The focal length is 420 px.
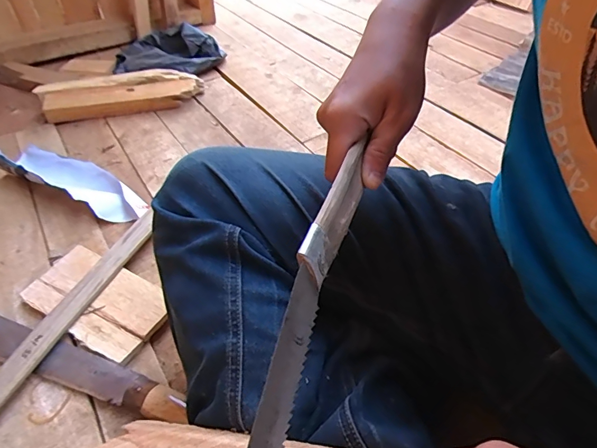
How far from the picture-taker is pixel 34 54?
109.7 centimetres

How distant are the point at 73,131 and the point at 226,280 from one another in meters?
0.69

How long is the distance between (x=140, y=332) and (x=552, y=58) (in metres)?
0.45

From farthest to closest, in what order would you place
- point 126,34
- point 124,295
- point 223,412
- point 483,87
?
1. point 126,34
2. point 483,87
3. point 124,295
4. point 223,412

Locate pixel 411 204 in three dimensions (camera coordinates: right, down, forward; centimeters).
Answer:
(9.6, -1.7, 35.6)

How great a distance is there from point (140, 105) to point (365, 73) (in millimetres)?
681

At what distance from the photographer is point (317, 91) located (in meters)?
0.90

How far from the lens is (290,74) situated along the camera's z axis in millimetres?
954

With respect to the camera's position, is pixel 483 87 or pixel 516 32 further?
pixel 516 32

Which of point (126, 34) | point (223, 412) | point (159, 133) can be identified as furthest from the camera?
point (126, 34)

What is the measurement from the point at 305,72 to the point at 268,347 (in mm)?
788

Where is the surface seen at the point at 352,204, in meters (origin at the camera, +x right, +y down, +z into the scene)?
(0.036, -0.013, 0.278)

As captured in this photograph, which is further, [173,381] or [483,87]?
[483,87]

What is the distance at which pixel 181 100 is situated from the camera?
0.86 meters

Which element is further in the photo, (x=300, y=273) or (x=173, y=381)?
(x=173, y=381)

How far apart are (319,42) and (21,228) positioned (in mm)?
811

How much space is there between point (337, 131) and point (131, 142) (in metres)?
0.60

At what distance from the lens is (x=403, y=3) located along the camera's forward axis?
0.30 m

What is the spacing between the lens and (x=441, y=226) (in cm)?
34.3

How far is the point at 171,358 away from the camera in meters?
0.47

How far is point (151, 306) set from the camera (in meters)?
0.49

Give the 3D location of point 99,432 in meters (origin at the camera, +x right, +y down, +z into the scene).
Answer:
(-0.193, 0.202, 0.406)

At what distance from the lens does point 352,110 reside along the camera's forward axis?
0.29 m
